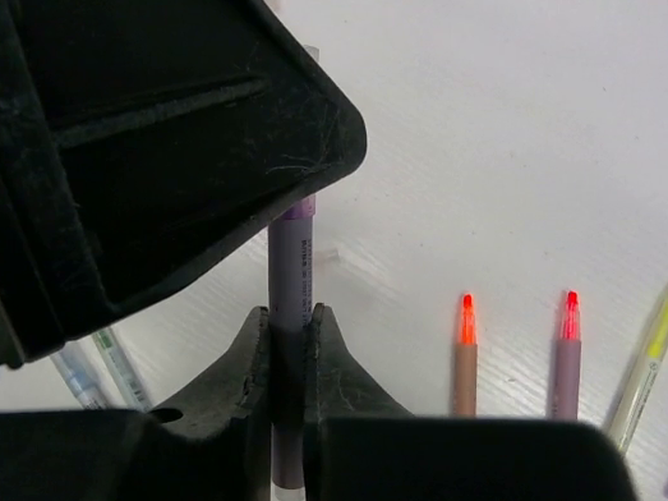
**Question:** Give me the range from the camera to the spot at pixel (629, 279). Reply in plain English.
**Answer:** Maybe 271 millimeters.

**Question:** Please tell me the depth of the spot at pixel (459, 335) as seen from the camera. Reply in plain English.
**Answer:** 271 millimeters.

**Question:** From the camera, how far is the spot at pixel (86, 78)? Reply in plain English.
**Answer:** Estimated at 67 millimeters.

**Question:** Depth of the spot at pixel (640, 249) minus depth of the spot at pixel (345, 366)? Reply in plain English.
**Answer:** 175 millimeters.

**Question:** The spot at pixel (614, 128) — depth? Reply in plain English.
**Answer:** It's about 287 millimeters away.

